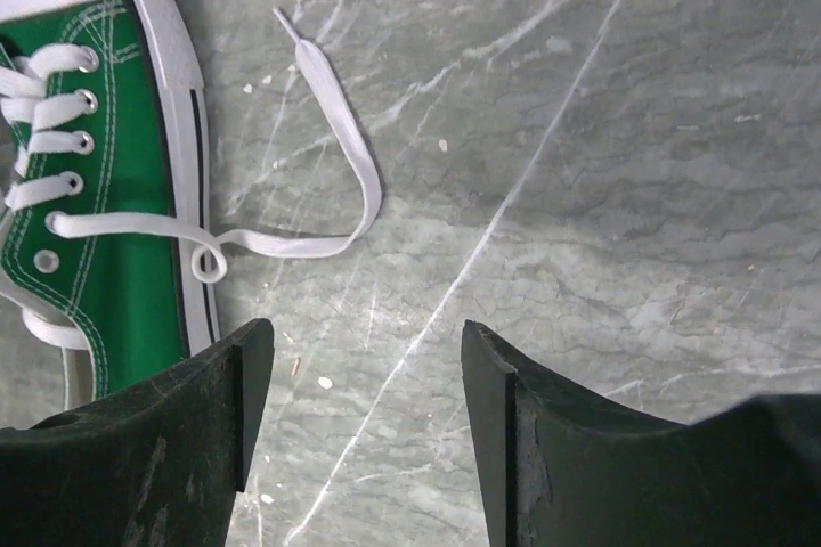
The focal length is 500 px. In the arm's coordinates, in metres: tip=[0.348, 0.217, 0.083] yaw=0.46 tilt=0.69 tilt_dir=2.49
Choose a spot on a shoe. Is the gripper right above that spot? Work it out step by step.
Shoe: pixel (105, 259)
Where the gripper would land: (432, 272)
Error right in the image ≈ -0.138 m
Error up in the image ≈ 0.005 m
Image right, in the arm's axes = (cos(yaw), sin(yaw)) = (cos(0.46), sin(0.46)) = (0.896, 0.444)
Image up, in the arm's axes = (-sin(yaw), cos(yaw)) = (-0.444, 0.896)
Move = error right * image right + error up * image up = -0.138 * (0.896, 0.444) + 0.005 * (-0.444, 0.896) = (-0.126, -0.057) m
Goal = tip + move = (0.348, 0.217) + (-0.126, -0.057) = (0.222, 0.160) m
Length of the move = sqrt((-0.126)^2 + (-0.057)^2) = 0.138 m
Lined up (within 0.02 m)? 0.138 >= 0.02, so no
